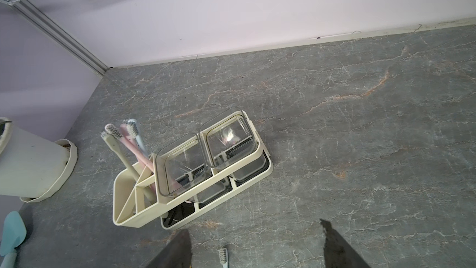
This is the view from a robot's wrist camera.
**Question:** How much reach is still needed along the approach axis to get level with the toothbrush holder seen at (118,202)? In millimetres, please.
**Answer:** 139

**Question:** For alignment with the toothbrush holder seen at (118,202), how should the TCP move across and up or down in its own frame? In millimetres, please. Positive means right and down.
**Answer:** [-206, 115]

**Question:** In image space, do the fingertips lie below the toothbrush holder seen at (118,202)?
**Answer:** yes

